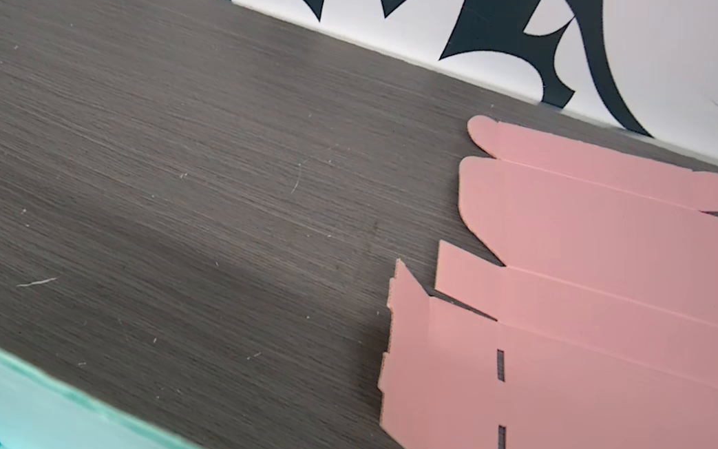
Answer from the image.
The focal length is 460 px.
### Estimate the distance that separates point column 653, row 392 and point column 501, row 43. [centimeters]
30.0 cm

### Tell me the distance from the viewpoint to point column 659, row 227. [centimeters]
40.2 cm

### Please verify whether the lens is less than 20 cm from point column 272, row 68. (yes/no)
no

